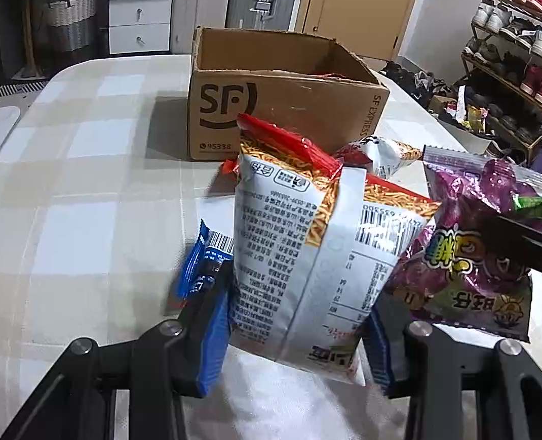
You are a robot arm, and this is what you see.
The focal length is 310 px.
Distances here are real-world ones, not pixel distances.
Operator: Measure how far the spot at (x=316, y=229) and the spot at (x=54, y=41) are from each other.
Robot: About 211.0 centimeters.
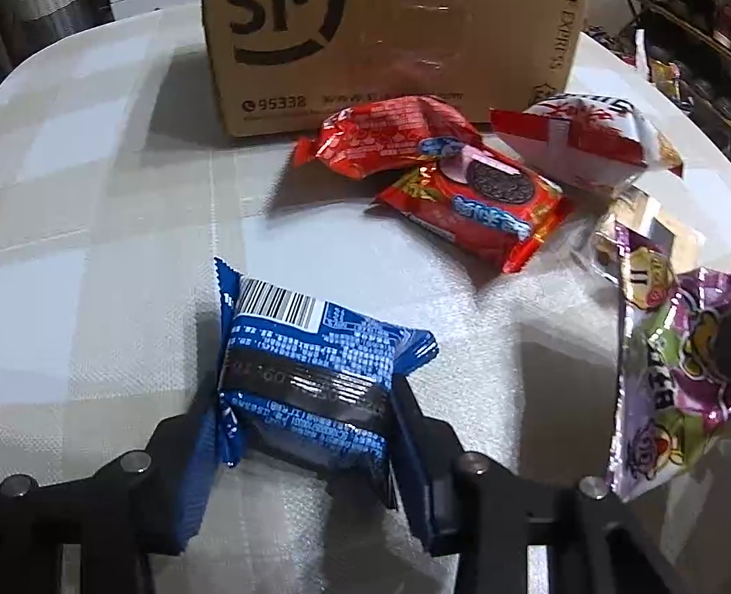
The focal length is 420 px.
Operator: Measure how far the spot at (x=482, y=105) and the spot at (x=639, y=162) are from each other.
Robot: About 9.8 centimeters.
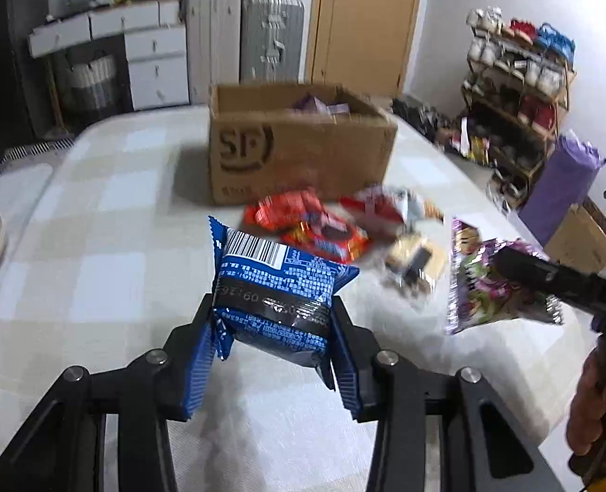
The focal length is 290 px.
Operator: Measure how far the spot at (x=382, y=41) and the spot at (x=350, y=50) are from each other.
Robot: About 38.5 centimeters.
